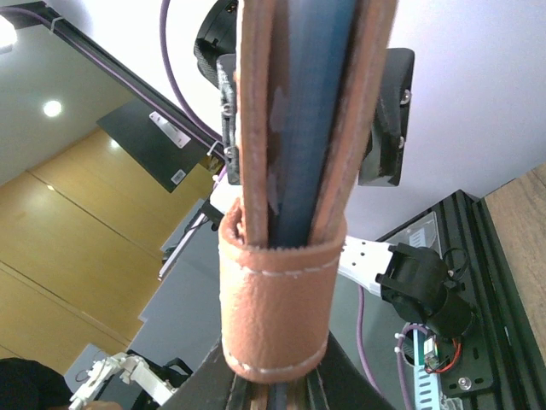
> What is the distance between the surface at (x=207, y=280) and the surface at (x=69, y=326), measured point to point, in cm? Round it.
approx. 134 cm
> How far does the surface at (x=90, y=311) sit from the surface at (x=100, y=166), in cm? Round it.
approx. 160 cm
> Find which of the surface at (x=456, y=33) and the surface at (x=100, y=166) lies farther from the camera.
the surface at (x=100, y=166)
